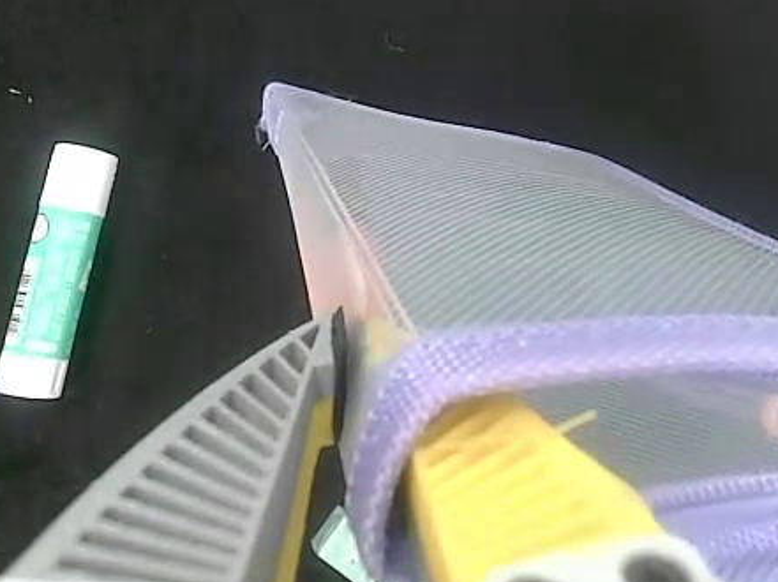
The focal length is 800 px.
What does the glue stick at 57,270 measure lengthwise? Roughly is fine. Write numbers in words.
eight centimetres
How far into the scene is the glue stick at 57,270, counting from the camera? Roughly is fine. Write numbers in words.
twenty-six centimetres
